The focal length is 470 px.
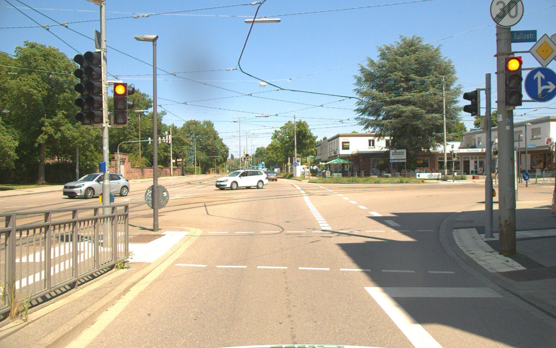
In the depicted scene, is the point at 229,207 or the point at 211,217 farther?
the point at 229,207

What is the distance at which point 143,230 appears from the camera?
38.7ft

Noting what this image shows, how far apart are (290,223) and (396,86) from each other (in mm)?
50522

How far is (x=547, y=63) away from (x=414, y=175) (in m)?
52.5

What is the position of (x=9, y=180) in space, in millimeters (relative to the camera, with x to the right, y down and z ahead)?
(-31658, 1062, 54265)

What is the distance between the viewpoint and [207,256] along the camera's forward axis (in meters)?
8.57

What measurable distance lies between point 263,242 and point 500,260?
460 centimetres

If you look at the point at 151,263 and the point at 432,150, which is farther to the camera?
the point at 432,150

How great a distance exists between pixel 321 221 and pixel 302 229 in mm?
1843

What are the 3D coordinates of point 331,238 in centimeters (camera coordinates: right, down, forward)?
(110, 146, 1057)

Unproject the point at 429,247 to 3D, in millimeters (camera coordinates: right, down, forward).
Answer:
(2951, 1461, 9419)

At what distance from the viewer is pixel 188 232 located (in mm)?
11551

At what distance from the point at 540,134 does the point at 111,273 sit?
61.2 m

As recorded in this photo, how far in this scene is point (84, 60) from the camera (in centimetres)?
908

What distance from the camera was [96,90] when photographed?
8.97 metres

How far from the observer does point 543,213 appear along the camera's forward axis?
14.3 meters

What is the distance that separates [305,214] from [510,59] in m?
9.23

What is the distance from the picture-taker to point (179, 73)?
66.1 ft

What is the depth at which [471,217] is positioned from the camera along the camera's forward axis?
14.3 meters

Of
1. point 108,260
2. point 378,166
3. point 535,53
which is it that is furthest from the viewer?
point 378,166

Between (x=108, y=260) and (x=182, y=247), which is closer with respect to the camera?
(x=108, y=260)

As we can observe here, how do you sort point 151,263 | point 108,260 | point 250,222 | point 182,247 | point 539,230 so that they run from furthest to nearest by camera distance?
point 250,222 → point 539,230 → point 182,247 → point 151,263 → point 108,260

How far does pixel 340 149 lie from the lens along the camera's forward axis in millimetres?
76787
